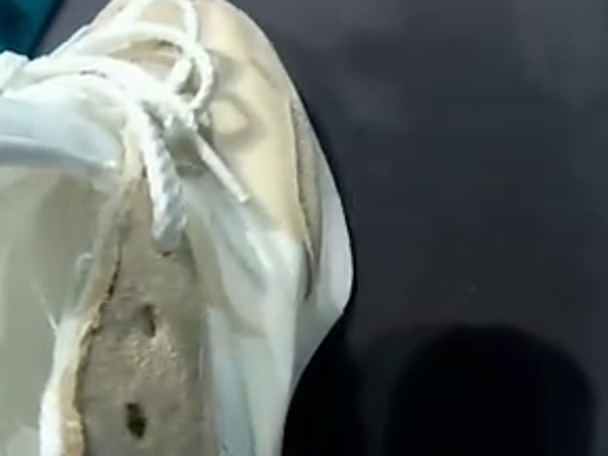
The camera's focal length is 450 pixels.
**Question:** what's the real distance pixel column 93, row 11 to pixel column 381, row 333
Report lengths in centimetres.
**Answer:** I get 30.6 cm.

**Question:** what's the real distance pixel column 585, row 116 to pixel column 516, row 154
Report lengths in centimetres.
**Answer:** I get 4.3 cm.

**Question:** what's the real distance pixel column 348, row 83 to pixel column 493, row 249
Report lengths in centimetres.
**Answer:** I get 9.4 cm.

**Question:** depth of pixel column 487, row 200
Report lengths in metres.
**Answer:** 0.154 m or so.

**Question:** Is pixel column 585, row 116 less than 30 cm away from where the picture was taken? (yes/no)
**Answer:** yes

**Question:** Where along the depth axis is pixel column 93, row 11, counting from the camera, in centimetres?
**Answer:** 28.4 cm from the camera.

